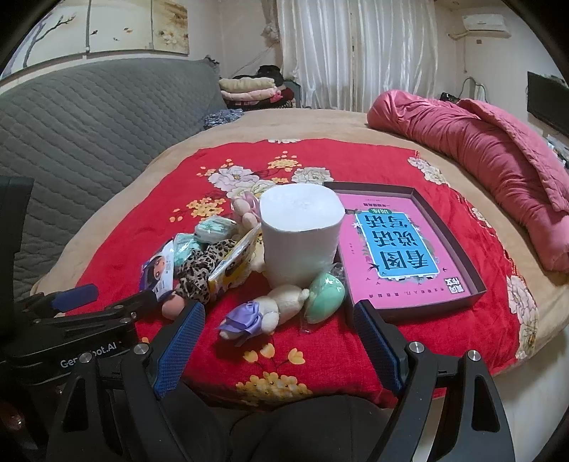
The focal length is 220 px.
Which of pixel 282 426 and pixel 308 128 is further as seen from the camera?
pixel 308 128

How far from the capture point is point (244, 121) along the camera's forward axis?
1.254 metres

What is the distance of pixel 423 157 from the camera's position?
2.341ft

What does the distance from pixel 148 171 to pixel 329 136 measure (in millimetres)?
774

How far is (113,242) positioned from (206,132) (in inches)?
37.86

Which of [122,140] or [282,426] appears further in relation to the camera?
[122,140]

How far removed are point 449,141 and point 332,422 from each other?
1.072 m

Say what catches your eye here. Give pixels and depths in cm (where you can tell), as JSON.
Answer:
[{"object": "purple bow", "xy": [244, 317], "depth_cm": 21.1}, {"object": "leopard-print scrunchie", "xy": [199, 266], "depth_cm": 24.2}, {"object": "rolled pink quilt", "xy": [480, 156]}, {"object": "white paper roll", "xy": [301, 234], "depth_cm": 20.8}, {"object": "green sponge", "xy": [325, 296], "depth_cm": 23.1}, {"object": "dark tray", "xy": [448, 231], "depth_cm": 31.7}]

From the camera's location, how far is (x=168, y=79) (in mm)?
874

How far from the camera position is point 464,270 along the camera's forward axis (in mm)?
267

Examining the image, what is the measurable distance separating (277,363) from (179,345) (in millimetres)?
168

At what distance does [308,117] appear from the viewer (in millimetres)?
1264

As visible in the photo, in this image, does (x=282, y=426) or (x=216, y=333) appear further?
(x=216, y=333)

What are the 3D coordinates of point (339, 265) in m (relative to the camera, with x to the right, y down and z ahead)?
(0.073, 0.028, 0.265)

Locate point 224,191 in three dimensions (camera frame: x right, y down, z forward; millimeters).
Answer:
(-139, -129, 519)

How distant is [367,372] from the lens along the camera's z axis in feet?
0.644

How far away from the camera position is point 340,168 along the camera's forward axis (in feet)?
1.910

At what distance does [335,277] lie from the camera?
9.45 inches
